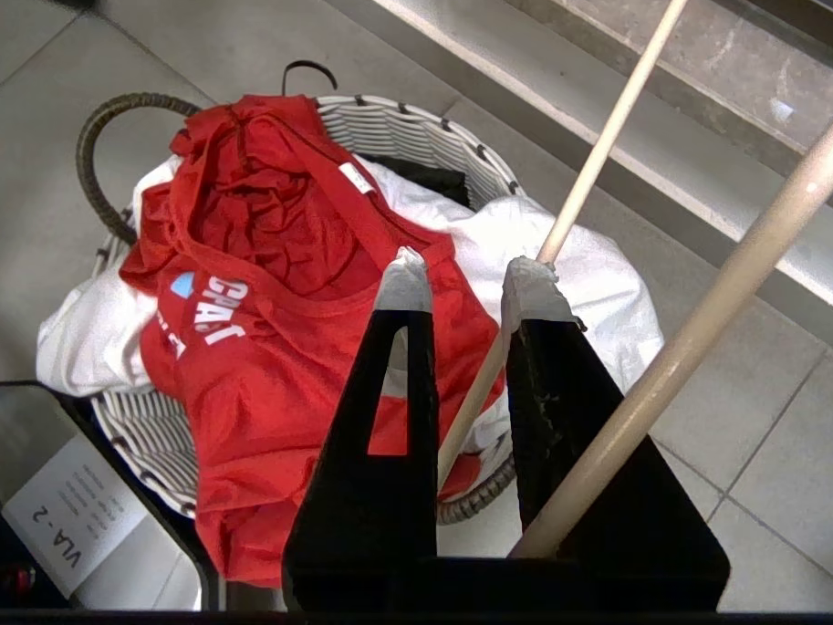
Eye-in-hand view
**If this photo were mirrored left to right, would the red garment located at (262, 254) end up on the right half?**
yes

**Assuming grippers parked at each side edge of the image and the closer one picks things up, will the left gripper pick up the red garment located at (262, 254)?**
yes

